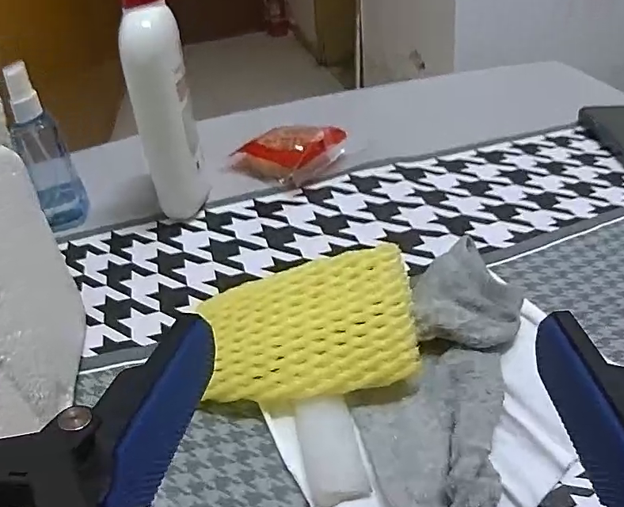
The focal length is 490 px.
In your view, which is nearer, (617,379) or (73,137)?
(617,379)

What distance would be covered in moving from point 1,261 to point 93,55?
7.707 ft

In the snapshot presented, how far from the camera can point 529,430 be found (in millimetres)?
182

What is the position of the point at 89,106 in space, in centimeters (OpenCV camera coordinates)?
(-101.8, -61.7, 195.7)

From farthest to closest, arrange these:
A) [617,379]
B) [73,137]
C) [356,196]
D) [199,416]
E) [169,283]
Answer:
1. [73,137]
2. [356,196]
3. [169,283]
4. [199,416]
5. [617,379]

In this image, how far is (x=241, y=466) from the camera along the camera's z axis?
0.194 meters

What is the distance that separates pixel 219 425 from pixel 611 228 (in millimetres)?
265

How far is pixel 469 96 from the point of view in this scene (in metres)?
0.455

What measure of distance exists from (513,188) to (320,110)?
21.2cm

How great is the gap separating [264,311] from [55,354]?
0.357 feet

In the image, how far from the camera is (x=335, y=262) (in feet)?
0.780

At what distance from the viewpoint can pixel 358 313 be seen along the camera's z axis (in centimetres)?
21.4

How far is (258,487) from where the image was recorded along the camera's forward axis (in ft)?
0.611

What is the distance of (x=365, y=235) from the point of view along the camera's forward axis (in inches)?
12.03

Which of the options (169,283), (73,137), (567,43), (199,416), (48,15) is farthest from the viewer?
(73,137)

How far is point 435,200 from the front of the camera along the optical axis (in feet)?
1.060

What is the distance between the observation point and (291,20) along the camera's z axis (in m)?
3.365

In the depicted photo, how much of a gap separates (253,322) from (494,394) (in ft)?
0.365

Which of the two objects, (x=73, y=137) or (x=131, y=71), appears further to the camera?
(x=73, y=137)

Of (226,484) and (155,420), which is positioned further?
(226,484)

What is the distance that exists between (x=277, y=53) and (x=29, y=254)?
10.375 ft

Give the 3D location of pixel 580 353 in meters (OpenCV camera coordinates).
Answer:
(0.055, 0.023, 0.089)

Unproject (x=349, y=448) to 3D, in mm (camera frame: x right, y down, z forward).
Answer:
(13, 80, 188)
